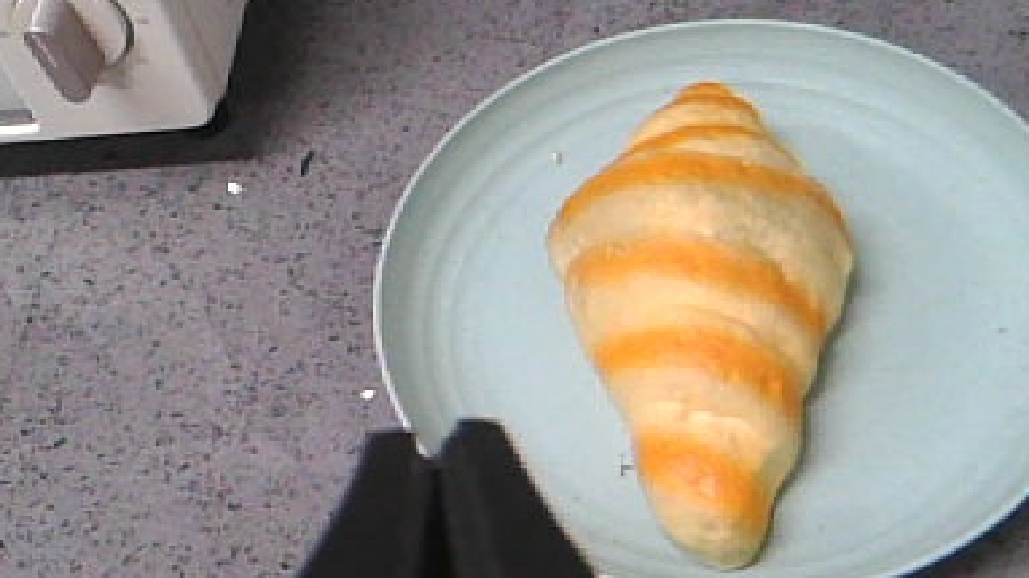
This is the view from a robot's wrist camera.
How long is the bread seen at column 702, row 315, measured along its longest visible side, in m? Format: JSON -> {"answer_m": 0.112}
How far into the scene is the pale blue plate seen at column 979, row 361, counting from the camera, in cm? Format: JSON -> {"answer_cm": 36.1}
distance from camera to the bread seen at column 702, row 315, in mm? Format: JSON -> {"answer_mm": 343}
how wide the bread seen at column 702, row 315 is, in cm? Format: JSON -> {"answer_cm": 7.6}
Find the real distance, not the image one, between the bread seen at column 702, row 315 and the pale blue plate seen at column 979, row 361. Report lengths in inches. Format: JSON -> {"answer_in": 3.2}
